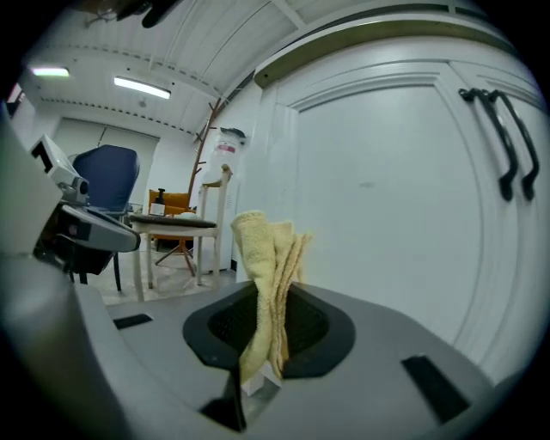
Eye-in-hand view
Camera-to-surface at column 389, row 215 range?
Answer:
9 cm
how far away is the folded yellow cloth at column 268, row 284 from the camera in this shot
Answer:
9 cm
distance from camera to the surface at column 297, row 303?
Answer:
8 cm
